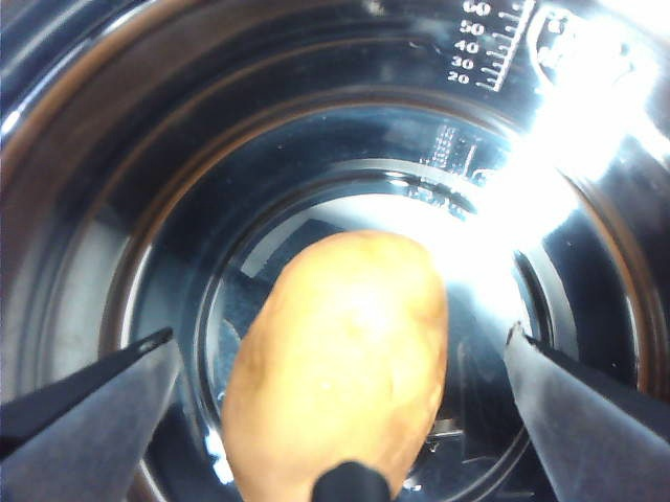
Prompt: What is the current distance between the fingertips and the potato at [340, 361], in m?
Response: Estimated at 0.023 m.

